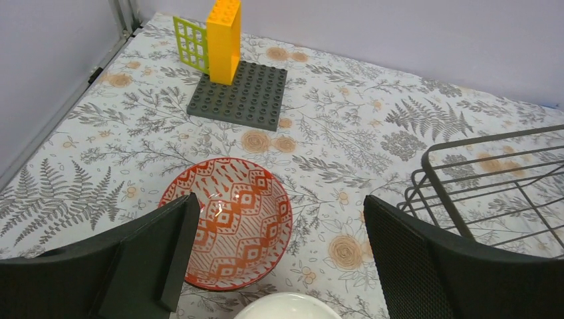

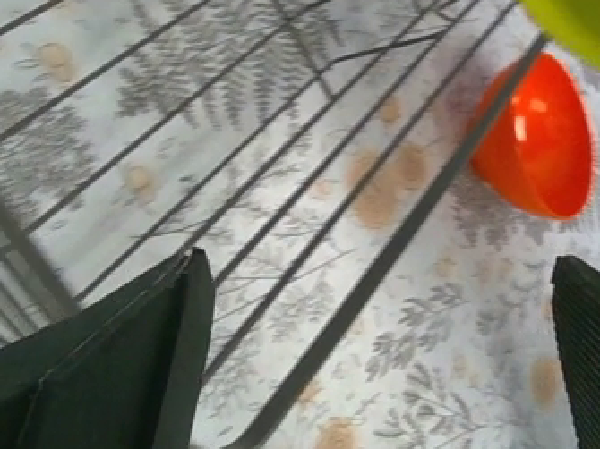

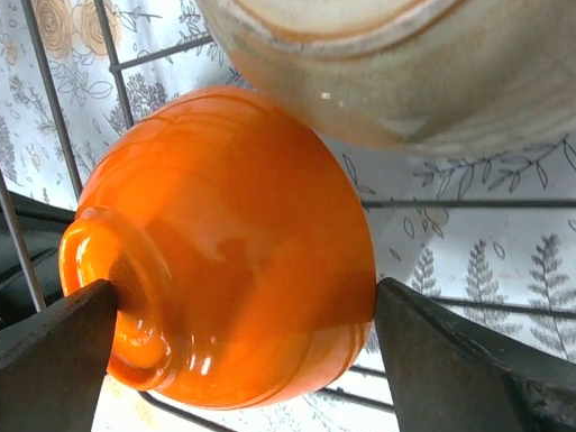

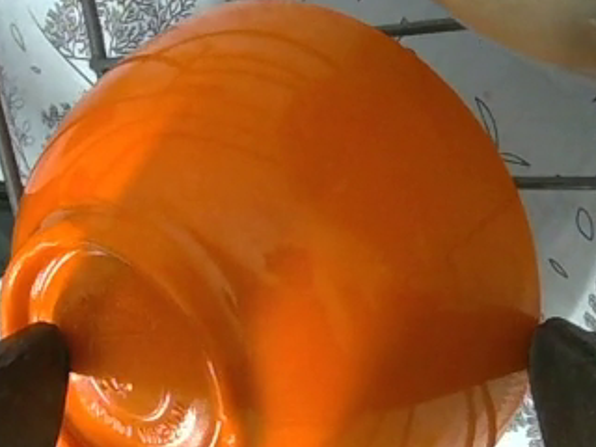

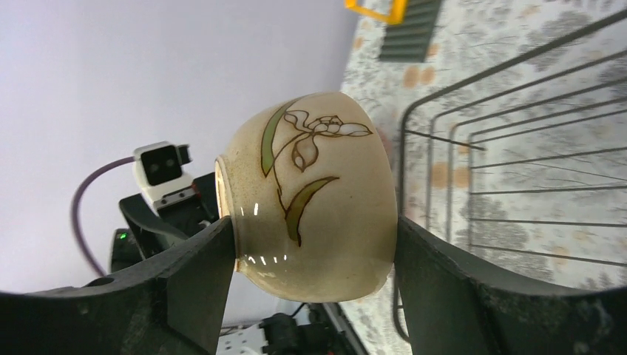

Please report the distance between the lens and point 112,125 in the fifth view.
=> 661 millimeters
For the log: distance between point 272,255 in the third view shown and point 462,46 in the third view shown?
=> 71 millimeters
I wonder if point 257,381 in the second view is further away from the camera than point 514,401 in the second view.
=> No
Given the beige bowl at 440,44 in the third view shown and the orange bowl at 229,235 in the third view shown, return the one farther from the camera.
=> The orange bowl
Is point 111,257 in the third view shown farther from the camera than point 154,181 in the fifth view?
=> No
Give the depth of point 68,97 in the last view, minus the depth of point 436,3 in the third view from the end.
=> 552 millimeters
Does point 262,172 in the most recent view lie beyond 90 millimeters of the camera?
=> Yes
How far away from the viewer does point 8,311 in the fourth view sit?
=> 150 millimeters
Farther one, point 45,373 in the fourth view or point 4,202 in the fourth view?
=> Point 4,202 in the fourth view
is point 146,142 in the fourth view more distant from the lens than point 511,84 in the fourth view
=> No
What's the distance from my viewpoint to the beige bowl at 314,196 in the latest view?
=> 125 millimeters
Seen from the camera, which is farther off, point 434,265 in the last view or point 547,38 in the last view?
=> Point 547,38 in the last view
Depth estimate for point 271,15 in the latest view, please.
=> 693 millimeters
